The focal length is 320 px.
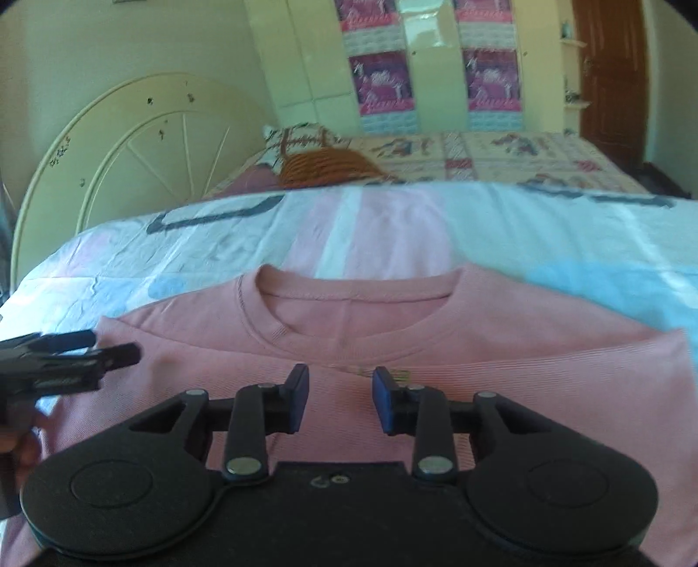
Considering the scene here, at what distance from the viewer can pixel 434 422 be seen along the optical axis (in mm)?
75

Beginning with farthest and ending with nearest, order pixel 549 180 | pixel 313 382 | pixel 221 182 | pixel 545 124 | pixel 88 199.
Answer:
pixel 545 124
pixel 221 182
pixel 549 180
pixel 88 199
pixel 313 382

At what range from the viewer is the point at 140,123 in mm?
942

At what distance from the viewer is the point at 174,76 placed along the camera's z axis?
105.5 cm

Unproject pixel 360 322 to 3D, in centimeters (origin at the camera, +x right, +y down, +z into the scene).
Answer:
(1.1, 1.7, 22.5)

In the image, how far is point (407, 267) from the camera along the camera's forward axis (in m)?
0.26

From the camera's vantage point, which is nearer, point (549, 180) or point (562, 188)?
point (562, 188)

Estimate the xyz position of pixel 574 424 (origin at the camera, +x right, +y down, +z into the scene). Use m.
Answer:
(0.123, 0.067, 0.131)

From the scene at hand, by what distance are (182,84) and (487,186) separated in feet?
4.78

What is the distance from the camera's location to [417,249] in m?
0.28

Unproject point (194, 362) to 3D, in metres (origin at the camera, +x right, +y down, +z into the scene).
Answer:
(-0.112, 0.049, 0.224)

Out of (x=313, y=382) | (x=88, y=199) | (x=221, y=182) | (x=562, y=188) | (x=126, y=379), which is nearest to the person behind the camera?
(x=313, y=382)

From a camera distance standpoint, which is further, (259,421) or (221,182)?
(221,182)

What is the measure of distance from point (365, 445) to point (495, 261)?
17.7 centimetres

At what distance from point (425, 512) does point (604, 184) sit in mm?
1344

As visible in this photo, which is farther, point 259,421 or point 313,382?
point 313,382

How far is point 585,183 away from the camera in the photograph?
2.929 ft

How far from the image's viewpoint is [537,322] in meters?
0.19

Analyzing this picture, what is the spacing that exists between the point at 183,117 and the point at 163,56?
346 mm

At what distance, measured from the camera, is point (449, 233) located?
11.15 inches

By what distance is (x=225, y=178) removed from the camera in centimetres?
148.9

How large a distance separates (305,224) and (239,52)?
6.481 feet

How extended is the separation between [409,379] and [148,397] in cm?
18.9
